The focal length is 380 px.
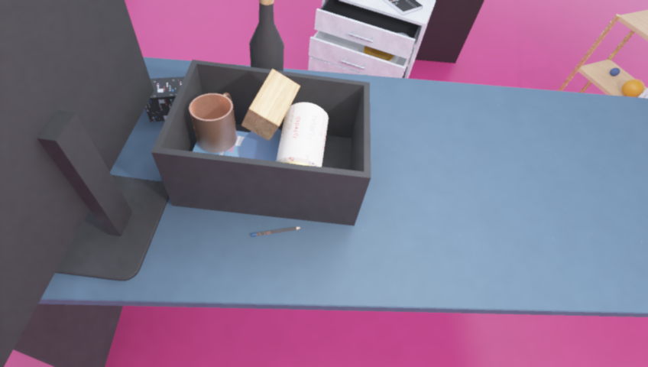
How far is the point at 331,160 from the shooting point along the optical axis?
2.935ft

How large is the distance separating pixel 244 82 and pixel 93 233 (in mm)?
425

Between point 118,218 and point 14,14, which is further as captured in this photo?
point 118,218

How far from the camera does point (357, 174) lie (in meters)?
0.664

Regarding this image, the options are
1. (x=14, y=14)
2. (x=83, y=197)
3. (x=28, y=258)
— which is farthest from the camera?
(x=83, y=197)

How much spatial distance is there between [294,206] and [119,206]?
32.4cm

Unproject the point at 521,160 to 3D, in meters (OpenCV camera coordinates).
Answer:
(0.506, -0.058, 0.968)

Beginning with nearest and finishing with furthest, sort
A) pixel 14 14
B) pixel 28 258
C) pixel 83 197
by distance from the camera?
pixel 14 14
pixel 28 258
pixel 83 197

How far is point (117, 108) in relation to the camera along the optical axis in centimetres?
69.3

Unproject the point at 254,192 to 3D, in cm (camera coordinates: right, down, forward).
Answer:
(-13.4, 1.7, 72.1)

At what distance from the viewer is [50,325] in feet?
3.301

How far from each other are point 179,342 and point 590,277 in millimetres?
1315

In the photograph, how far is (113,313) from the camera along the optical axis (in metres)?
1.378

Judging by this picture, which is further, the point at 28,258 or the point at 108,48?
the point at 108,48

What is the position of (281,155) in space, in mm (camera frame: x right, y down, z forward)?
(-79, -52, 701)

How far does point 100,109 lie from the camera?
2.103 ft

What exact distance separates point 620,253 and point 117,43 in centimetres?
110.8

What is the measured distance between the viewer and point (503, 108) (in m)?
1.084

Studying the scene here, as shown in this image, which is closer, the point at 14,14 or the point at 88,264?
the point at 14,14

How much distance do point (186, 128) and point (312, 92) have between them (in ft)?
0.909

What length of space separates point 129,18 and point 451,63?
7.775 ft

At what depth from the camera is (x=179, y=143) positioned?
741 mm

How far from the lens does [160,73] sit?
1013mm
